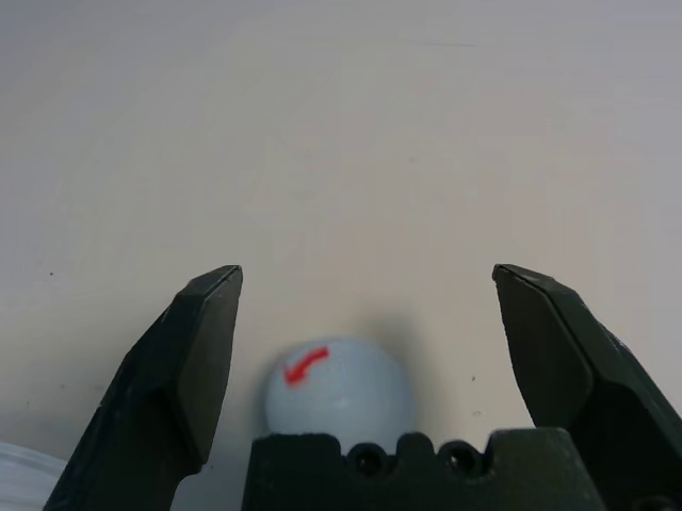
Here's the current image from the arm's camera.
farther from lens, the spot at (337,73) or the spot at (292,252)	The spot at (337,73).
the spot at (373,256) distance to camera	0.20 m.
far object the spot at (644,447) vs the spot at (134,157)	The spot at (134,157).
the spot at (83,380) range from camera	0.17 m.
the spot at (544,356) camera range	0.09 m.
